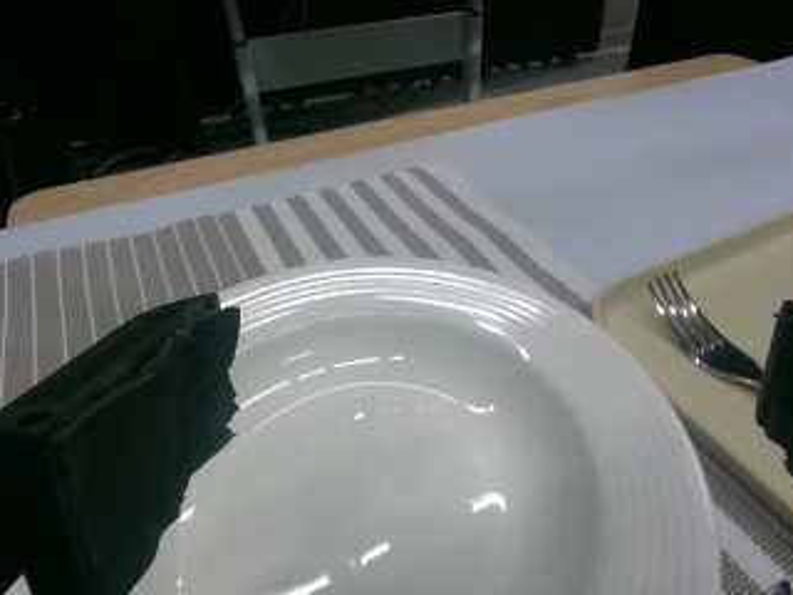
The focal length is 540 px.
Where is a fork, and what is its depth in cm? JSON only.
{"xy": [700, 340], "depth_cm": 24.9}
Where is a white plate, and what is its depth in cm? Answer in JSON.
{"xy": [457, 457], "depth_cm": 20.1}
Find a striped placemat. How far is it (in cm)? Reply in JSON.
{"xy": [35, 306], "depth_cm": 27.5}
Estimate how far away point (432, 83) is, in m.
2.15
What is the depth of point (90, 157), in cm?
164.2
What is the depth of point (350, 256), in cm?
30.9
